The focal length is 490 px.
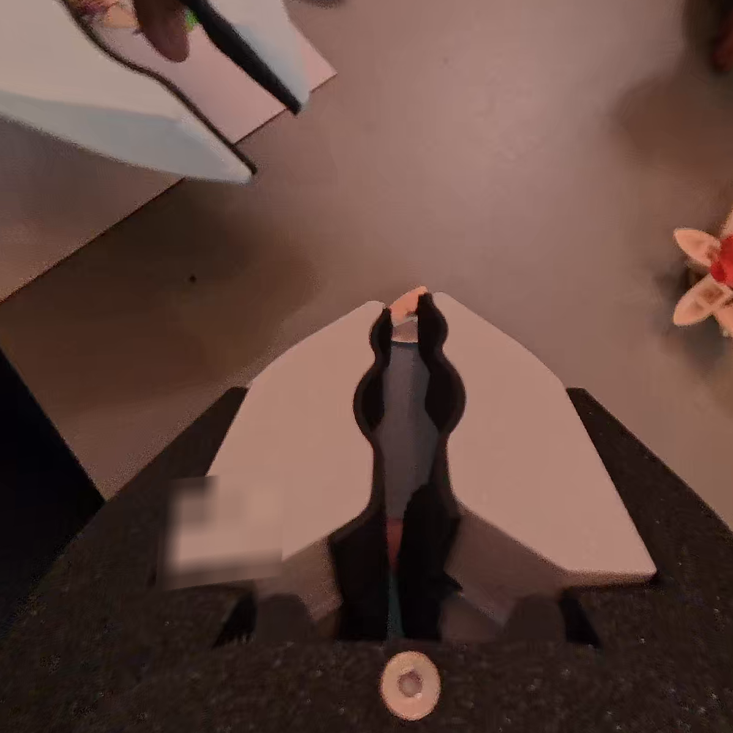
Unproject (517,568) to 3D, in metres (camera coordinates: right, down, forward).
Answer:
(0.020, 0.026, 0.065)

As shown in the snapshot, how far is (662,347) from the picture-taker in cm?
13.6

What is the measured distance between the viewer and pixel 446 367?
9.8 centimetres

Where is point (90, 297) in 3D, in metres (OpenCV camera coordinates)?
(-0.084, -0.022, 0.161)

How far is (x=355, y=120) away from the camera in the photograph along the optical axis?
0.527 ft

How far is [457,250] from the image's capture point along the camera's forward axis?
0.488ft

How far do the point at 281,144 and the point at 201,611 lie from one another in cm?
14.3

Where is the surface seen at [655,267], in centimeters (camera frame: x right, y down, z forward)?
(8.8, -3.1, 14.0)

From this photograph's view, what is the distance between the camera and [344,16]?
168 millimetres

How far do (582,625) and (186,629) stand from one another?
1.84 inches

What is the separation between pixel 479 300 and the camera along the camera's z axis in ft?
0.477

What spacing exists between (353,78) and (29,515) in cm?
22.9

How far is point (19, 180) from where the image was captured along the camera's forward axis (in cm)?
17.0

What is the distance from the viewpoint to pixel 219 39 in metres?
0.105

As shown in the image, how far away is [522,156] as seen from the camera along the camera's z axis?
15.1 cm
